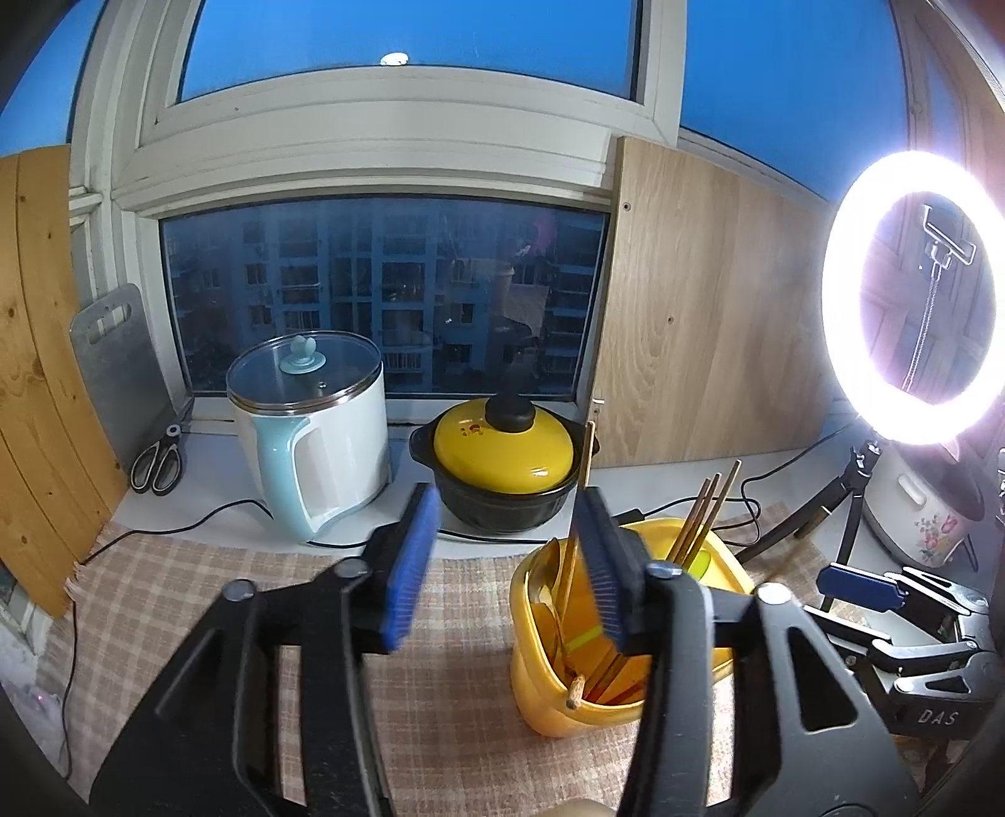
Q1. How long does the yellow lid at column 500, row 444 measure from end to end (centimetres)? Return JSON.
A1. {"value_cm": 14}

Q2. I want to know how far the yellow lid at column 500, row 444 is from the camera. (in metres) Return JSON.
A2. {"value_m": 0.36}

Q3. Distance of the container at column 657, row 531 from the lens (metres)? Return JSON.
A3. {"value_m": 0.23}

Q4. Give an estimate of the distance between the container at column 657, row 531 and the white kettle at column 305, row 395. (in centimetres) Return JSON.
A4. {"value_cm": 30}

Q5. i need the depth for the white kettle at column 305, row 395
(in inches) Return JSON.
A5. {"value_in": 12}

